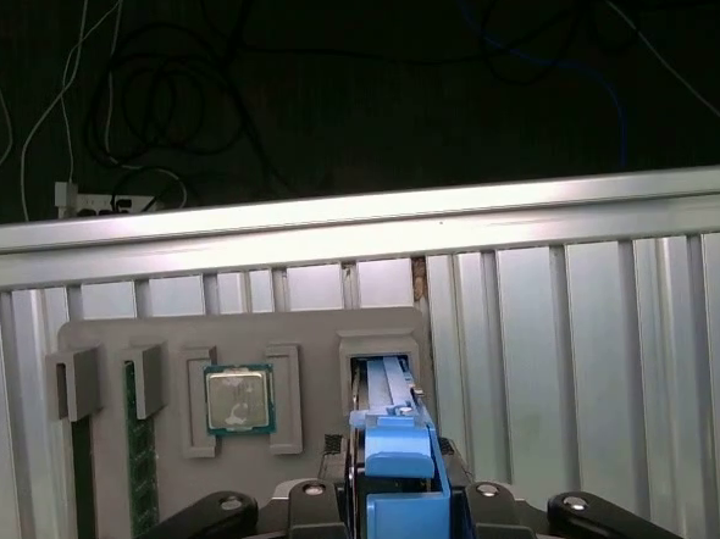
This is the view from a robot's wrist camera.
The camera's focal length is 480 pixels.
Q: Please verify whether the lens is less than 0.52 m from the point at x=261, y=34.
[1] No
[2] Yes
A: 1
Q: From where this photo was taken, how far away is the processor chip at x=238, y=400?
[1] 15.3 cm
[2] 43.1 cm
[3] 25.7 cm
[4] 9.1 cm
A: 3
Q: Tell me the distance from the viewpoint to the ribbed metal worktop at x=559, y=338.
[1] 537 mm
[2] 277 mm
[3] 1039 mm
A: 2
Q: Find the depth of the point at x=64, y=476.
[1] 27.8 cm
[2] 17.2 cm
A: 1
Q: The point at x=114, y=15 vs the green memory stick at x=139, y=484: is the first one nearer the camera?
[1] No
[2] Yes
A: 1
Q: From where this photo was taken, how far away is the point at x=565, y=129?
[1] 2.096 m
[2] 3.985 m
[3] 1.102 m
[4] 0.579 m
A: 3
